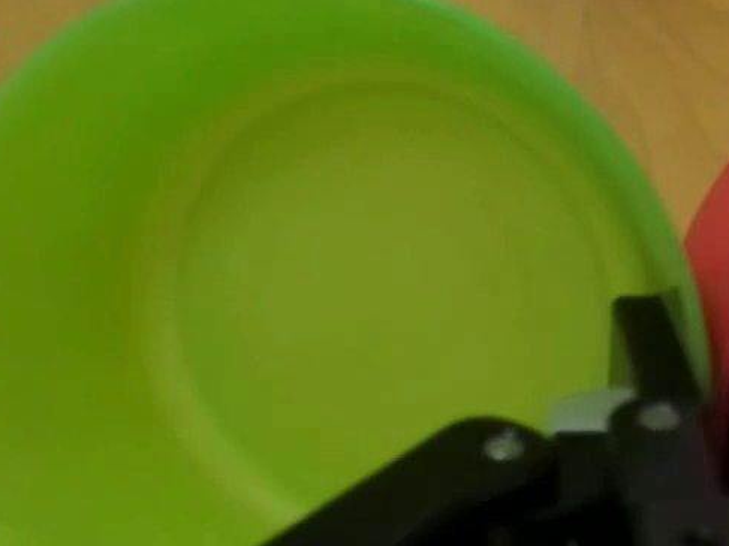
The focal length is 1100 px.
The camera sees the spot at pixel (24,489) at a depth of twenty centimetres.
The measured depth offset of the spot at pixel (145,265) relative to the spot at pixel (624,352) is seven centimetres.
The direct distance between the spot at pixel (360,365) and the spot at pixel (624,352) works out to eight centimetres.
